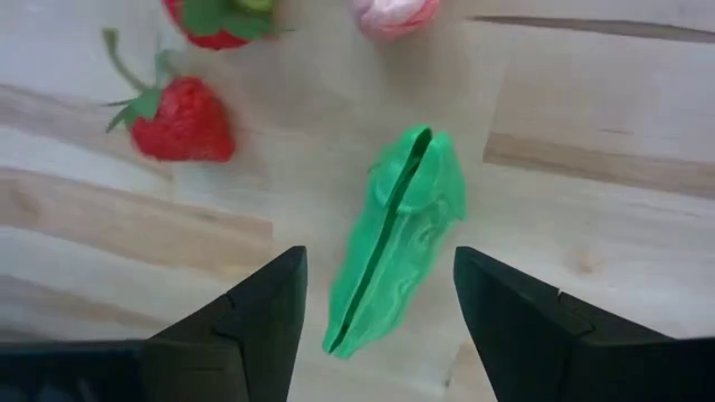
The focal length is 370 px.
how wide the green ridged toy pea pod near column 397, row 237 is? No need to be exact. 3 cm
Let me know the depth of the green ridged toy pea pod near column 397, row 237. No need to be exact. 11 cm
